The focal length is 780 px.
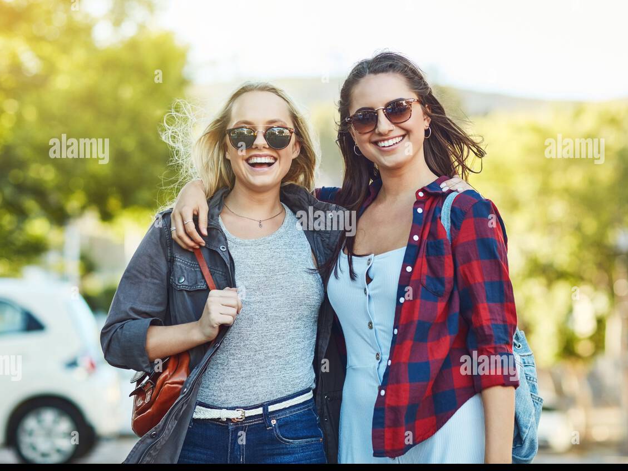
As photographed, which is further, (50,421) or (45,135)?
(45,135)

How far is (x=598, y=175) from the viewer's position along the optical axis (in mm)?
15700

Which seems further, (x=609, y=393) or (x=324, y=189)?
(x=609, y=393)

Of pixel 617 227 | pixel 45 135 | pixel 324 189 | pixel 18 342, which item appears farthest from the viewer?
pixel 617 227

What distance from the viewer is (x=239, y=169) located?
287 centimetres

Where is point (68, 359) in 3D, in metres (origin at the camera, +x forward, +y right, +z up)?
(7.72, -2.43, -1.23)

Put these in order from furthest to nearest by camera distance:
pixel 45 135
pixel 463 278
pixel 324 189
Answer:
pixel 45 135
pixel 324 189
pixel 463 278

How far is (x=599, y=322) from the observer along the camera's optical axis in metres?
19.2

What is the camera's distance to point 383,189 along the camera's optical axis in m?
2.98

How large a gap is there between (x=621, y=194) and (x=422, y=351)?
47.2 ft

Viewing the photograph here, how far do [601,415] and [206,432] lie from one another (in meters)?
23.1

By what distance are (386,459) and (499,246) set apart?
0.83 m

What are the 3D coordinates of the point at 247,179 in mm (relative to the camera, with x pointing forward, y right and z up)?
(2865, -244, 204)

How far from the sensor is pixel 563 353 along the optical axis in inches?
748

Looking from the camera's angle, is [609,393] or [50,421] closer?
[50,421]

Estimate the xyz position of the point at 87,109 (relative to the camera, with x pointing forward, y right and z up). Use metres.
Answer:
(13.57, -3.92, 2.18)

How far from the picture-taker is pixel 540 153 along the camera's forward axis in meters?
16.8

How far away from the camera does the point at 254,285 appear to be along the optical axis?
2749mm

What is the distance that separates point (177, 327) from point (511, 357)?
1114mm

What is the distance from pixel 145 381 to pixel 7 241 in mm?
12089

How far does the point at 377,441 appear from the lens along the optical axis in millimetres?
2565

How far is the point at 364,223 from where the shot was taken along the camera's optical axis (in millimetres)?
2926

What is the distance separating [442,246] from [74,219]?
1287cm
